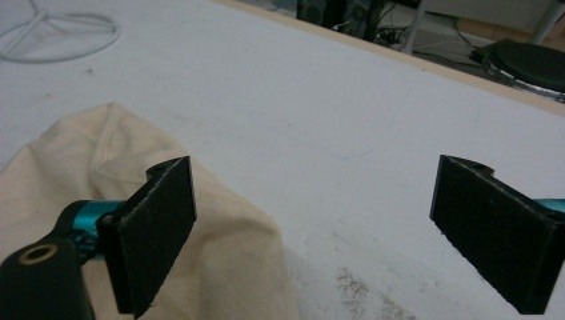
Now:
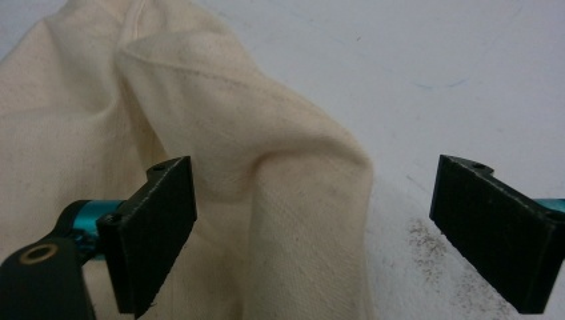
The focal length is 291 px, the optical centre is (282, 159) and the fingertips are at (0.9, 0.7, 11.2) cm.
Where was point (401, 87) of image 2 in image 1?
[325, 160]
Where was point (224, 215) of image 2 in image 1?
[181, 287]
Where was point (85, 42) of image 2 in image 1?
[65, 162]
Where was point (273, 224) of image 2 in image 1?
[211, 286]
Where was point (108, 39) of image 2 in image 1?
[84, 157]
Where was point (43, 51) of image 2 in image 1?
[26, 170]
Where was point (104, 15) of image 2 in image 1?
[79, 137]
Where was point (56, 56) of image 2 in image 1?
[38, 174]
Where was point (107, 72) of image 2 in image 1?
[83, 185]
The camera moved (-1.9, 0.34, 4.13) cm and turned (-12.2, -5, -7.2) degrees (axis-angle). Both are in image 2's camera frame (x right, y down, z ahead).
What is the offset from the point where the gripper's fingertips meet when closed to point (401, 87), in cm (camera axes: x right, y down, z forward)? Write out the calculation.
Match in image 1: (325, 160)
Lens distortion: small
Corrected for the turn = (325, 160) rotated by (12.2, 5, 7.2) degrees = (356, 104)
Parallax in x = 356 - 401 = -45 px
Pixels from centre = 356 - 282 = 74 px
Depth = (focal length * move right - pixels from centre * move ahead) / parallax = (291 * (-1.9) - 74 * 4.13) / (-45) = (-552.9 - 305.62) / (-45) = -858.52 / (-45) = 19.1 cm
Right of the camera = (x - centre x) * depth / focal length = (401 - 282) * 19.1 / 291 = 7.8 cm
Down from the camera = (y - centre y) * depth / focal length = (87 - 159) * 19.1 / 291 = -4.7 cm
From the fingertips = (right, down, depth) - fingertips = (7.8, -4.7, 19.1) - (0.9, 0.7, 11.2) = (6.9, -5.4, 7.9) cm
Is that point where the fingertips would close? no
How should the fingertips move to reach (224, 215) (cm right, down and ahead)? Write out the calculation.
Match in image 1: (181, 287)
Lens distortion: small
Corrected for the turn = (181, 287) rotated by (12.2, 5, 7.2) degrees = (204, 206)
Parallax in x = 204 - 224 = -20 px
Pixels from centre = 204 - 282 = -78 px
Depth = (focal length * move right - pixels from centre * move ahead) / parallax = (291 * (-1.9) - (-78) * 4.13) / (-20) = (-552.9 - (-322.14)) / (-20) = -230.76 / (-20) = 11.5 cm
Right of the camera = (x - centre x) * depth / focal length = (224 - 282) * 11.5 / 291 = -2.3 cm
Down from the camera = (y - centre y) * depth / focal length = (215 - 159) * 11.5 / 291 = 2.2 cm
From the fingertips = (right, down, depth) - fingertips = (-2.3, 2.2, 11.5) - (0.9, 0.7, 11.2) = (-3.2, 1.5, 0.3) cm
Is that point where the fingertips would close? maybe
